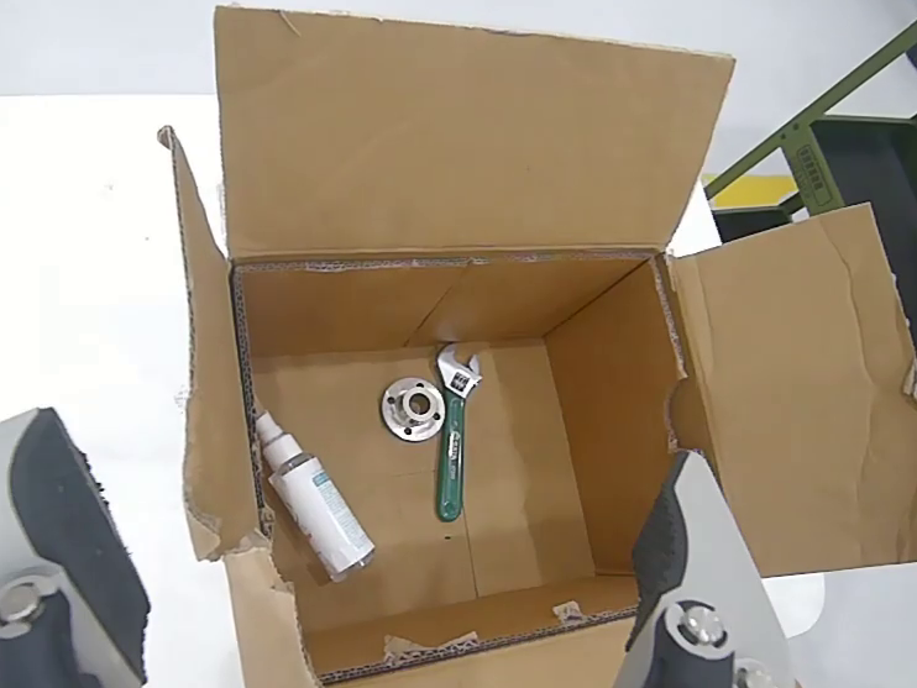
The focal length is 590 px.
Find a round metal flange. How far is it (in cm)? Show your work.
Location: (414, 408)
Edges: (412, 377), (412, 441)
Apparent size = 441 - 377 = 64 px
Physical size ≈ 4.6 cm
Distance = focal length · physical size / apparent size = 590 · 4.6 / 64 = 42.4 cm
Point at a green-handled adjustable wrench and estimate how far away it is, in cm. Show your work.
Location: (459, 376)
Edges: (459, 358), (459, 516)
Apparent size = 516 - 358 = 158 px
Physical size ≈ 11.6 cm
Distance = focal length · physical size / apparent size = 590 · 11.6 / 158 = 43.3 cm
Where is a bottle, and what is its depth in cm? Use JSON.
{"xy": [321, 511], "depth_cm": 35.9}
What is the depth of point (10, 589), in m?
0.080
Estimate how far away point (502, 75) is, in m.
0.252
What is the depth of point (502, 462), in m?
0.448
